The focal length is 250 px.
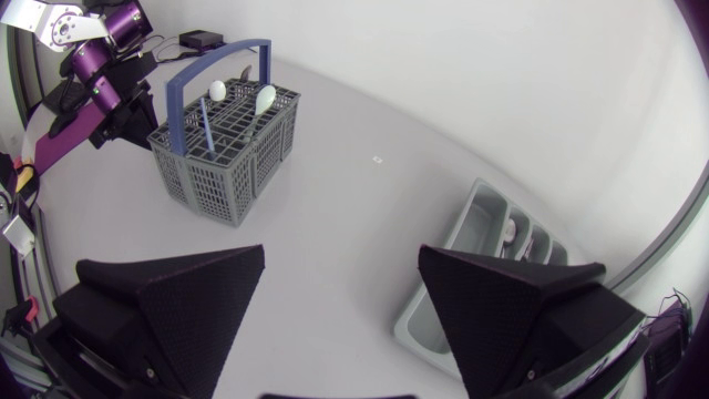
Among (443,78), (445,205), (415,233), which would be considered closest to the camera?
(415,233)

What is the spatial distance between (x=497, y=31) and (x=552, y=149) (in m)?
0.346

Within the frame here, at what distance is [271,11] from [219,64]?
10.86 inches

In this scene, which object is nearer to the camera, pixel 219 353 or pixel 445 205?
pixel 219 353

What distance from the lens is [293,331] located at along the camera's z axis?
0.840 feet

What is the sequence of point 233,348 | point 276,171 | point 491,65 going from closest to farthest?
1. point 233,348
2. point 276,171
3. point 491,65

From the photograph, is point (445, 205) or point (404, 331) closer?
point (404, 331)

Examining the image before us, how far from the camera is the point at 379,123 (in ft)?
2.074

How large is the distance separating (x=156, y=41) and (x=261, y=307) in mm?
1455

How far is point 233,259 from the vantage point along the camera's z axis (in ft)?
0.247

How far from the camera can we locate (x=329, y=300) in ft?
0.966

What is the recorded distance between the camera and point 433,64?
0.595 metres

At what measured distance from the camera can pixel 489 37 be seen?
1.542ft

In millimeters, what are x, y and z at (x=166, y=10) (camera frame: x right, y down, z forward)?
(-1176, -1168, 1037)

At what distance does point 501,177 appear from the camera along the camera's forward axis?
1.967ft

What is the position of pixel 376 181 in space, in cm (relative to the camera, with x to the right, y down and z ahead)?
(6.0, -1.1, 47.3)

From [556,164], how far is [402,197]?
50.5 cm

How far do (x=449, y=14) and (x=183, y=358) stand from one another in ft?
2.385

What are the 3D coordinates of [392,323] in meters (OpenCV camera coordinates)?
(0.062, 0.176, 0.287)

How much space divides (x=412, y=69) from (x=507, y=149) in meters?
0.352

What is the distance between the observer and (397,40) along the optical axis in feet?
1.995

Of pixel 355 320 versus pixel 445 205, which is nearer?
pixel 355 320

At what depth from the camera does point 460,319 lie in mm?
67
